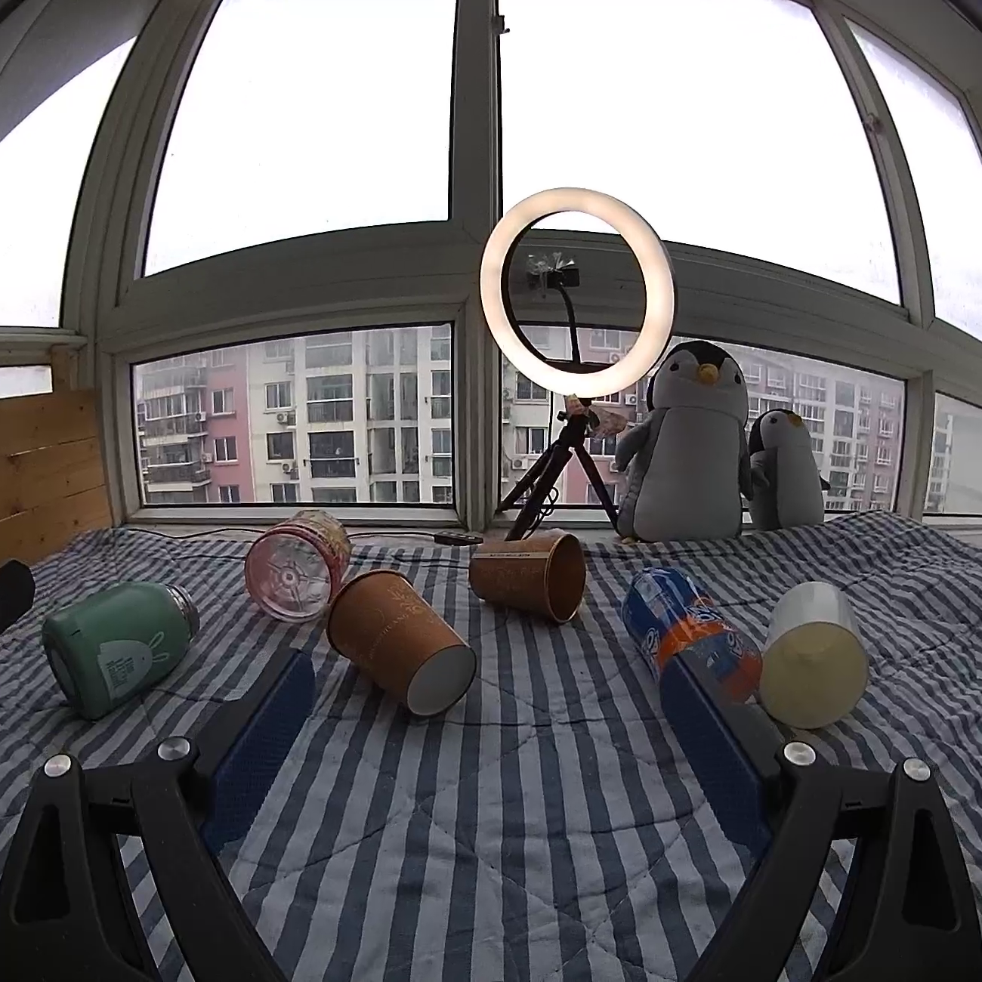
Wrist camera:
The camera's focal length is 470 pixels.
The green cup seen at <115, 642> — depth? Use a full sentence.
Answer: The distance between the lens and the green cup seen at <115, 642> is 22.4 cm.
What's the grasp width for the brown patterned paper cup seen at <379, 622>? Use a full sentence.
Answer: The breadth of the brown patterned paper cup seen at <379, 622> is about 5.8 cm.
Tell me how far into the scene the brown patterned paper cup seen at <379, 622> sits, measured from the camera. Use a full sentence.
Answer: The photo places the brown patterned paper cup seen at <379, 622> at a depth of 27.2 cm.
